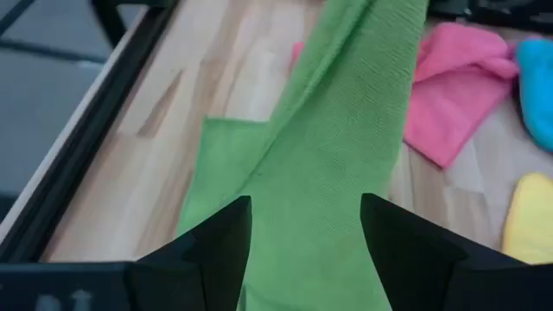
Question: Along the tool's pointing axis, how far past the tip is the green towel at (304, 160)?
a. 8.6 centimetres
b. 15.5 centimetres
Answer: b

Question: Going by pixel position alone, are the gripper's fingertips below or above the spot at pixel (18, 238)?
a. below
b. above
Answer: b

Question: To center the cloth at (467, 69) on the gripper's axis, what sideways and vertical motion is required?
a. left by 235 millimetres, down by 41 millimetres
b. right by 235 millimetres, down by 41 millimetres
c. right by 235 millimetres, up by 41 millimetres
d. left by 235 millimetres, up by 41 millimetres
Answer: c

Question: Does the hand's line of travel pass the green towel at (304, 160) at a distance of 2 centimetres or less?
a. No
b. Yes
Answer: a

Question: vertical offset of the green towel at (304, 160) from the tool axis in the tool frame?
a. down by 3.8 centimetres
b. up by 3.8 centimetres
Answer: a

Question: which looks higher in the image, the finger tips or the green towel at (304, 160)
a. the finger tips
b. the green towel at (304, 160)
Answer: b

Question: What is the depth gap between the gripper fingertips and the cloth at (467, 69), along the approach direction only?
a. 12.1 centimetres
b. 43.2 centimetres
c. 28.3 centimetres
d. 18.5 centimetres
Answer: c

